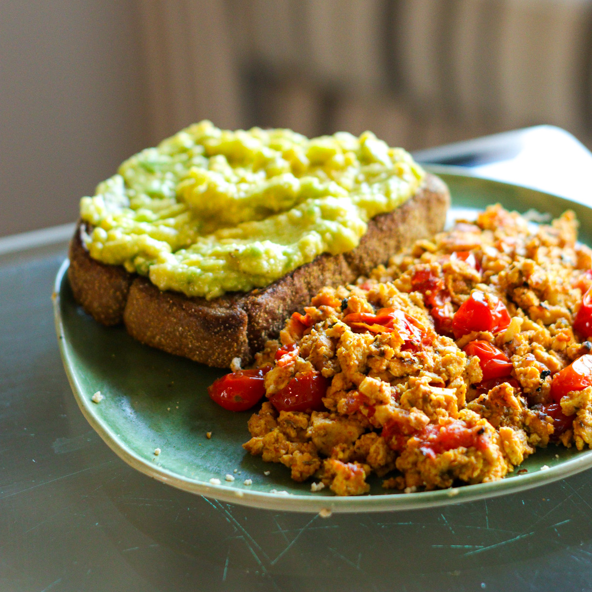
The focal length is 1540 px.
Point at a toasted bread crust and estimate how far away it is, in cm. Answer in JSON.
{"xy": [252, 307], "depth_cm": 50.1}
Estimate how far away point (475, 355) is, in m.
0.464
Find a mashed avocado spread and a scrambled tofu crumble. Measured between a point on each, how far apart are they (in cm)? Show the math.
Mashed avocado spread: at (243, 206), depth ≈ 52.0 cm
Scrambled tofu crumble: at (457, 361), depth ≈ 45.6 cm
Difference in the image plane ≈ 8.1 cm
Depth difference = 52.0 - 45.6 = 6.4 cm
Distance = √(difference in the image plane² + depth difference²) = √(8.1² + 6.4²) = 10.3 cm
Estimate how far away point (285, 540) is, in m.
0.443
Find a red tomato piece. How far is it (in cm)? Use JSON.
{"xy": [391, 326], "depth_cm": 46.3}
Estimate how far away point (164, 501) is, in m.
0.458
